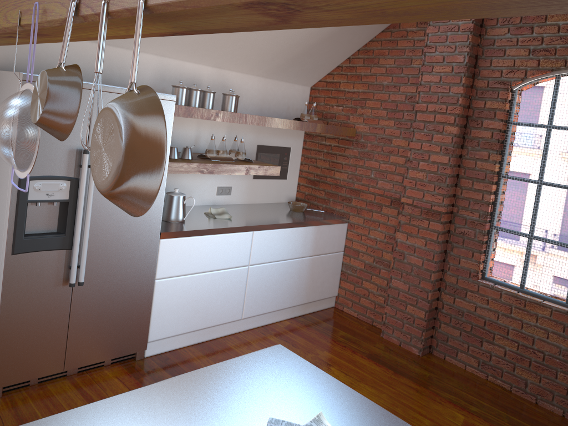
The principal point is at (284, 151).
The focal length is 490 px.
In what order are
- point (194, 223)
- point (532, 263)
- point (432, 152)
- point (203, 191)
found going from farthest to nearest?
point (532, 263)
point (203, 191)
point (432, 152)
point (194, 223)

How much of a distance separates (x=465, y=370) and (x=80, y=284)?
2.85 m

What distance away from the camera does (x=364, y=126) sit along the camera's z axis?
4.52 metres

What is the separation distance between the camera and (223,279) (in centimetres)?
363

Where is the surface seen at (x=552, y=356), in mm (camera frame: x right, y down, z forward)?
(1820, 1390, 3312)

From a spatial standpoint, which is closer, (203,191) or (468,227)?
(468,227)

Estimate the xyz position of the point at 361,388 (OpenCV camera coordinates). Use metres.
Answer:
(0.52, 1.58, 3.26)

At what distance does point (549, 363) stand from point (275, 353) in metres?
2.55

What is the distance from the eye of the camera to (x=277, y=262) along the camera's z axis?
401 centimetres

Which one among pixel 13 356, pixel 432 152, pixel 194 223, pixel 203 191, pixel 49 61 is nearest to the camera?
pixel 13 356

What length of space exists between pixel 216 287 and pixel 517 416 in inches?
85.7

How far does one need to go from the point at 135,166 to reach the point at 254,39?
3226 millimetres

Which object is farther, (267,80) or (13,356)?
(267,80)

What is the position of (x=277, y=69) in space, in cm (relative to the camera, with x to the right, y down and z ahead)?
(-6, -76, 450)

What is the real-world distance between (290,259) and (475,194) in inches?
61.6

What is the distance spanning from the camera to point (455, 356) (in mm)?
3787

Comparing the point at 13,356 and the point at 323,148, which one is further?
the point at 323,148

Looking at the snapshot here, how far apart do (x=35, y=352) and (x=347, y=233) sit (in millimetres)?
2755

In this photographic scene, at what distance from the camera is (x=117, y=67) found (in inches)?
141

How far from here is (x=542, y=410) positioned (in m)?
3.28

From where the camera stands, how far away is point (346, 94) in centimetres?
468

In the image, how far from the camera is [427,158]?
3.89m

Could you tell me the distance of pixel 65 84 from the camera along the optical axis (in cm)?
114
